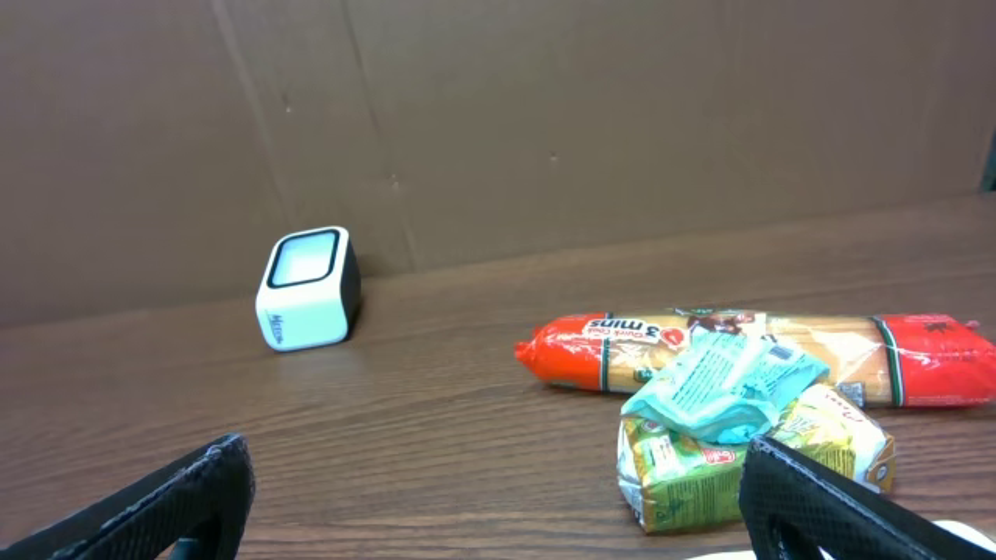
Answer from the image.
[request] Based on this wrist cam shot, is the red-wrapped spaghetti packet left of where the TCP is now? Write 1 for yes and 0 for no.
[reply] 0
[request] The red-wrapped spaghetti packet — how far ahead of the fingertips along the approach axis? In metres, please. Just the number.
[reply] 0.185
